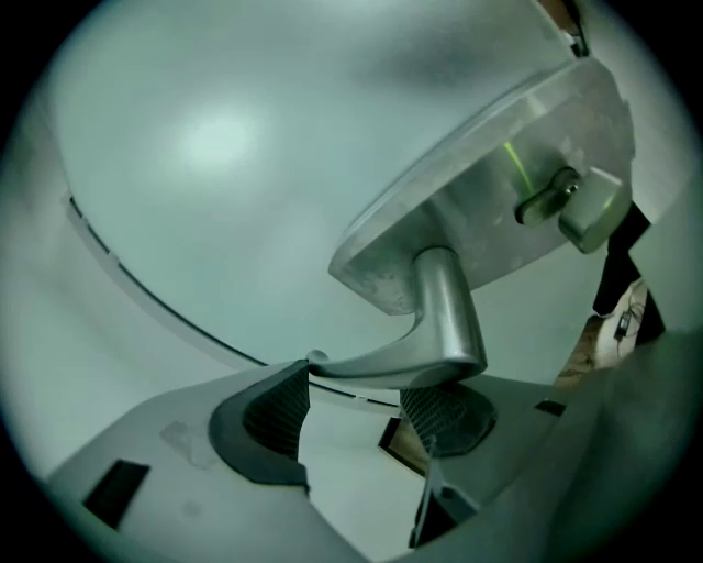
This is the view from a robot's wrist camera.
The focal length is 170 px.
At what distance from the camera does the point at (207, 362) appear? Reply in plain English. The z-distance from the camera to the point at (207, 362) is 18.5 inches.
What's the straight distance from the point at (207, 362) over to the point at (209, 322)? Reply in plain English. As the crow flies, the point at (207, 362) to the point at (209, 322) is 6.1 inches.
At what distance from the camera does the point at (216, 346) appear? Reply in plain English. The camera sees the point at (216, 346) at a depth of 20.3 inches.
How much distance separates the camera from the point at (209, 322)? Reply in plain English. The depth of the point at (209, 322) is 20.8 inches.
